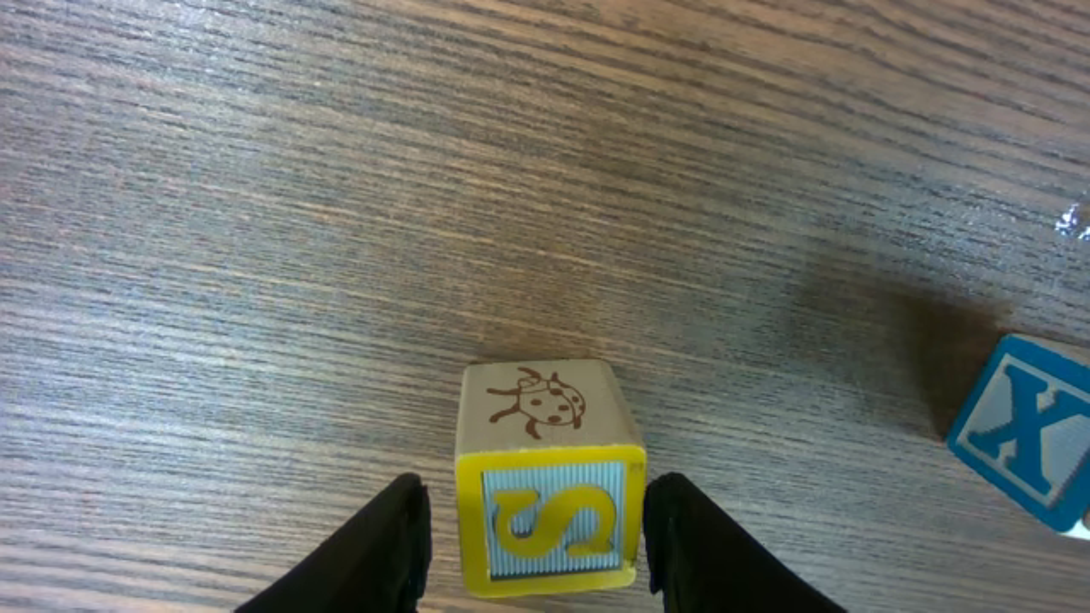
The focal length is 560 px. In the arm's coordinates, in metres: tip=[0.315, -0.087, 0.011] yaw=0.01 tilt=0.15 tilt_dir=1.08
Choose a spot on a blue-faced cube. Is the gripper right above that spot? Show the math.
Blue-faced cube: at (1019, 435)
Going straight down, the gripper lands at: (541, 503)
Gap right in the picture: about 0.100 m
Gap up in the picture: about 0.002 m
Picture right, in the arm's axes = (cos(yaw), sin(yaw)) = (cos(0.01), sin(0.01)) = (1.000, 0.010)
Picture up, in the arm's axes = (-sin(yaw), cos(yaw)) = (-0.010, 1.000)
Move = gap right * picture right + gap up * picture up = 0.100 * (1.000, 0.010) + 0.002 * (-0.010, 1.000) = (0.100, 0.003) m
Target = tip + move = (0.315, -0.087) + (0.100, 0.003) = (0.415, -0.084) m
Length of the move = sqrt(0.100^2 + 0.003^2) = 0.100 m
Lined up (within 0.02 m)? 0.100 >= 0.02, so no
